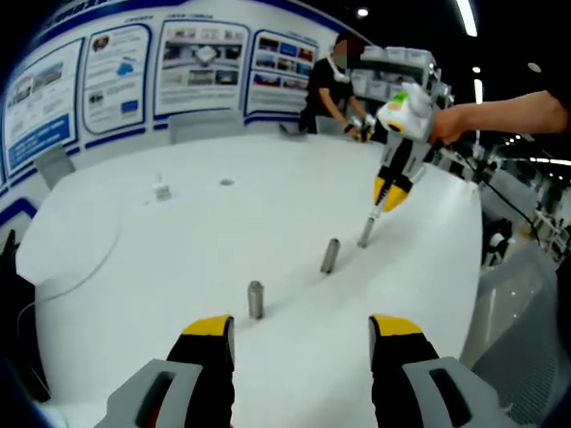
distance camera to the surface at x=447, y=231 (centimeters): 42.7
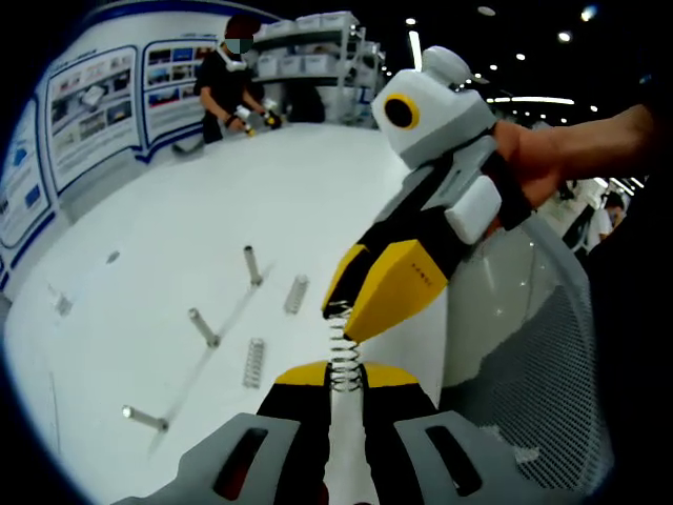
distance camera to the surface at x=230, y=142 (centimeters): 98.4
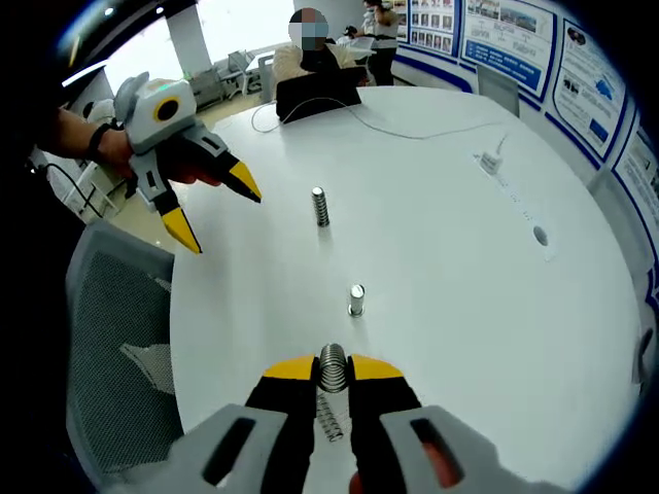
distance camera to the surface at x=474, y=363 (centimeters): 17.6
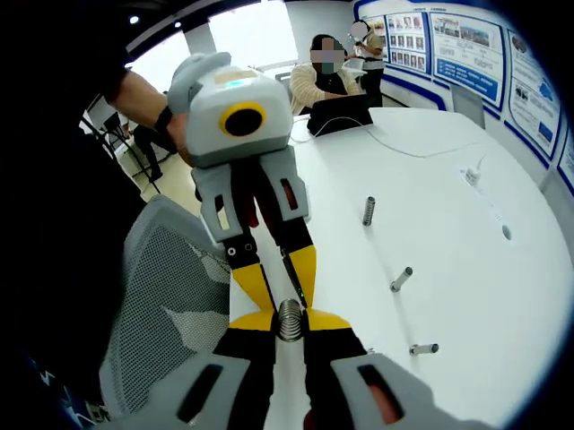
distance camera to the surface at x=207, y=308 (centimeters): 28.4
